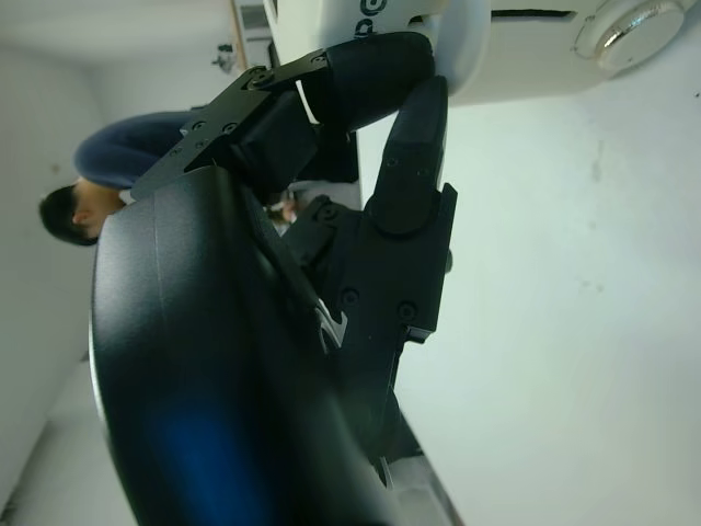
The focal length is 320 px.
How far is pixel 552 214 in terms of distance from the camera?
0.754 feet

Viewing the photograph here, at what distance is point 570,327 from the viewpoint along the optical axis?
23.9cm

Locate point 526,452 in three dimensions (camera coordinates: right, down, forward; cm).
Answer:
(18.6, 19.9, 32.5)

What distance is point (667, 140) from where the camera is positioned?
156 millimetres

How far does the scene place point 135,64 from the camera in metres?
2.979

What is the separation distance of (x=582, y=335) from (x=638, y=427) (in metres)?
0.064

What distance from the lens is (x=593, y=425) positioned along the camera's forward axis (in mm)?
241

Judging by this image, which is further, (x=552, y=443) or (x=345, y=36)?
(x=552, y=443)

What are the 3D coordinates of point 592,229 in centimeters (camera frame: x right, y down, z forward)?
(15.9, -1.6, 20.6)

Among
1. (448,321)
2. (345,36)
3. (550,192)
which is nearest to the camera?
(345,36)

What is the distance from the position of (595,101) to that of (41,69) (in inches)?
151.08

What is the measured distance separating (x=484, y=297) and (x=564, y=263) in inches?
4.11

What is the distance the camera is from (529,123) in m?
0.229

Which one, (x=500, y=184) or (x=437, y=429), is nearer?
(x=500, y=184)

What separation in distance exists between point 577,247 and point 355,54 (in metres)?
0.204

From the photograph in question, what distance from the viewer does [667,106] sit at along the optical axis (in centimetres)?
15.2

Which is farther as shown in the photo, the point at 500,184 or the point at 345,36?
the point at 500,184

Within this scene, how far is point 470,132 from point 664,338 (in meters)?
0.203

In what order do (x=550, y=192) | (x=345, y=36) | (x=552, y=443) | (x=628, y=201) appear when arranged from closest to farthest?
1. (x=345, y=36)
2. (x=628, y=201)
3. (x=550, y=192)
4. (x=552, y=443)

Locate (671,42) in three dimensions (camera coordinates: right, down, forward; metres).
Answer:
(0.153, -0.098, 0.143)

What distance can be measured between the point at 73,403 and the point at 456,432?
9.655 ft

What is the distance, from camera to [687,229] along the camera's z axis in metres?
0.157

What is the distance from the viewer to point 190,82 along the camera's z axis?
10.374 feet
